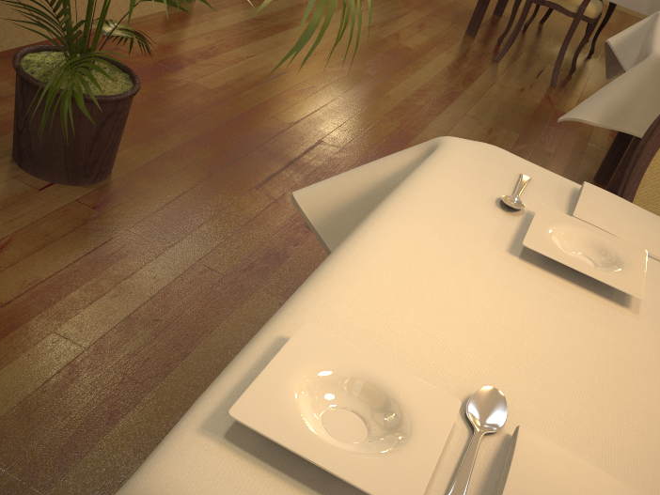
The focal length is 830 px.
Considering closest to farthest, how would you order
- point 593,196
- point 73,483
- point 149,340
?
1. point 593,196
2. point 73,483
3. point 149,340

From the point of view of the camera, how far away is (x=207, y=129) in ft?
9.68

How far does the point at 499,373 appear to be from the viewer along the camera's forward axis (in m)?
0.85

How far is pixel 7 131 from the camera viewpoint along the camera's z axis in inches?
98.4

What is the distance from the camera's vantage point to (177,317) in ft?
6.56

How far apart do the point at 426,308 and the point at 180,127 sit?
2.14 metres

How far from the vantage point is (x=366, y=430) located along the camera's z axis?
0.71 metres

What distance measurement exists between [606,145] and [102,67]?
9.09 ft

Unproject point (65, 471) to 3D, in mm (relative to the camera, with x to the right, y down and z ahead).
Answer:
(-485, 410, 1518)

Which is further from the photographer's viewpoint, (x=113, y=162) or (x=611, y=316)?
(x=113, y=162)

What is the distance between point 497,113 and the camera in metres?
4.15

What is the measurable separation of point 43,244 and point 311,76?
1970mm

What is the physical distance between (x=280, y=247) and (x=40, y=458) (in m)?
1.05

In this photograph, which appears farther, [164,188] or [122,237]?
[164,188]

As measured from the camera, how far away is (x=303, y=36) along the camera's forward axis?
1648 mm

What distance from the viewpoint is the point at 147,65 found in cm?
329

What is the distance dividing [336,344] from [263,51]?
3280 millimetres

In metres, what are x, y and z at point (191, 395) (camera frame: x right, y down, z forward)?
(-0.30, 0.32, 1.79)

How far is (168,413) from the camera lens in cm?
172

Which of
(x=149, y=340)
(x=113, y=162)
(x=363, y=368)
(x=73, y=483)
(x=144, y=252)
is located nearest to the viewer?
(x=363, y=368)

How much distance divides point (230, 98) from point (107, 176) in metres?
0.94

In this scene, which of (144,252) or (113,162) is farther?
(113,162)

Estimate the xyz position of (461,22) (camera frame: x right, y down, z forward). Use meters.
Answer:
(0.88, -1.52, 5.63)
